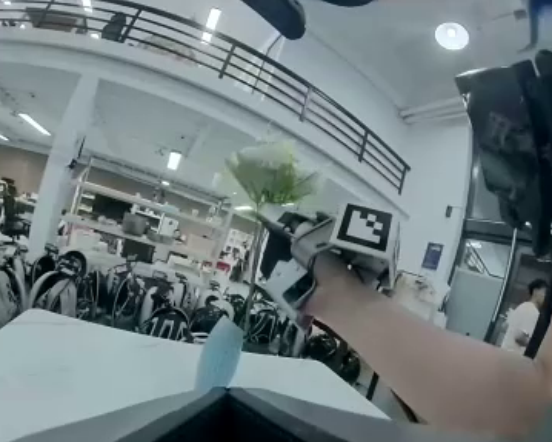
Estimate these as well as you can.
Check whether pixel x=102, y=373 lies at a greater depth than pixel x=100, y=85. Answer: Nope.
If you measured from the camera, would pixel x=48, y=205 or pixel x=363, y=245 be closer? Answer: Pixel x=363, y=245.
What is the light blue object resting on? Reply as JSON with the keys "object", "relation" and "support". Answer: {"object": "light blue object", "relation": "on", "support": "white table"}
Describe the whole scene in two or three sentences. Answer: The view is of a bright, high-ceilinged indoor space with an upper level behind a dark railing. In front, an arm with a gripper device reaches across by a pale green and white flower and a white table. Behind them are cluttered shelves, a crowded row of black and white equipment, and a person in a light top at the right edge.
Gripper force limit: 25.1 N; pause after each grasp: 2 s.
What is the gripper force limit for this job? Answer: 25.1 N
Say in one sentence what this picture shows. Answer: An arm reaches over a white table with a gripper device that has a black-and-white square marker on it, next to a pale flower, in a large indoor room.
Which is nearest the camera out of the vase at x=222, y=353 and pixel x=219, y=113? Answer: The vase at x=222, y=353.
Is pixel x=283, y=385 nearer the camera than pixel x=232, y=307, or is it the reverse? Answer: Pixel x=283, y=385.
